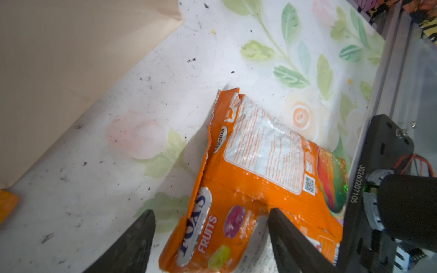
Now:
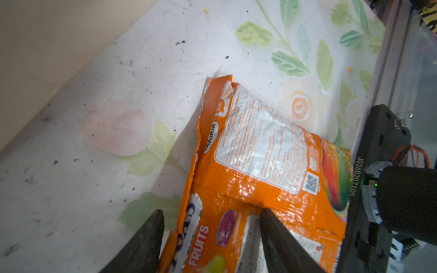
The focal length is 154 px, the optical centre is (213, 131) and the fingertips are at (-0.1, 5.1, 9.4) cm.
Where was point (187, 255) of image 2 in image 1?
[196, 242]
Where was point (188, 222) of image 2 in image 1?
[198, 212]
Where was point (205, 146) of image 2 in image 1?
[215, 147]
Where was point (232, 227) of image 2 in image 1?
[240, 222]
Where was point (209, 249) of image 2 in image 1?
[216, 239]
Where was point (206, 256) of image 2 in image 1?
[213, 245]
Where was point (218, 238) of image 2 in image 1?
[225, 229]
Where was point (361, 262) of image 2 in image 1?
[364, 269]
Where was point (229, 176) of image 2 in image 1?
[236, 173]
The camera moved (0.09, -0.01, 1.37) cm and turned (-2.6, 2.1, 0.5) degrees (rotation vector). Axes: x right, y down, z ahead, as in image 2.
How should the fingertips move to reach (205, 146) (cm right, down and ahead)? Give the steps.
In image 1: (215, 147)
Lens distortion: small
With the camera's turn undone = (215, 147) rotated by (2.6, -2.1, -0.5) degrees = (209, 140)
Disparity in y = 140 - 146 = -6 px, too small to triangulate
Depth ≈ 9.7 cm
Right of the camera = (x - centre x) × depth / focal length = (205 - 213) × 9.7 / 154 = -0.5 cm
Down from the camera = (y - centre y) × depth / focal length = (146 - 131) × 9.7 / 154 = 0.9 cm
Offset = (right, down, depth) - fingertips = (-0.5, 0.9, 9.7) - (-0.1, 5.1, 9.4) = (-0.4, -4.2, 0.3) cm
Between the fingers? no
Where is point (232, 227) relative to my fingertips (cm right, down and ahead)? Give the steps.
In image 1: (240, 222)
Lens distortion: small
With the camera's turn undone = (240, 222) rotated by (2.6, -2.1, -0.5) degrees = (234, 212)
Disparity in y = 212 - 227 = -15 px
Pixels from centre = 212 - 131 = 81 px
Depth = (focal length × move down - pixels from centre × move ahead) / disparity = (154 × (-0.01) - 81 × 1.37) / (-15) = (-1.54 - 110.97) / (-15) = -112.51 / (-15) = 7.5 cm
Right of the camera ≈ 1.0 cm
Down from the camera ≈ 4.4 cm
Offset = (right, down, depth) - fingertips = (1.0, 4.4, 7.5) - (-0.1, 5.1, 9.4) = (1.1, -0.7, -1.9) cm
Between the fingers? maybe
